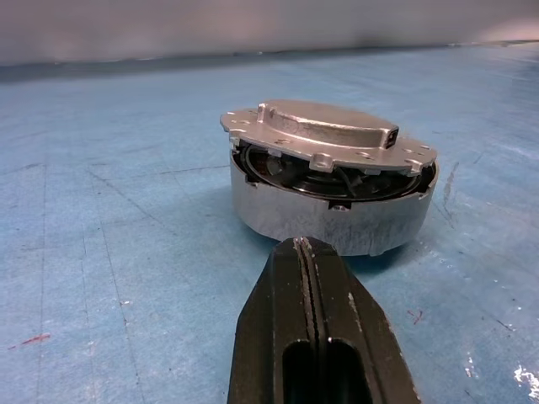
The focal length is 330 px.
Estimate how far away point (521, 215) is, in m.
0.179
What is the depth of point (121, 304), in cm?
11.8
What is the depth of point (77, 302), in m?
0.117
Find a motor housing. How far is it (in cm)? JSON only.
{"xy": [321, 220], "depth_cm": 11.6}
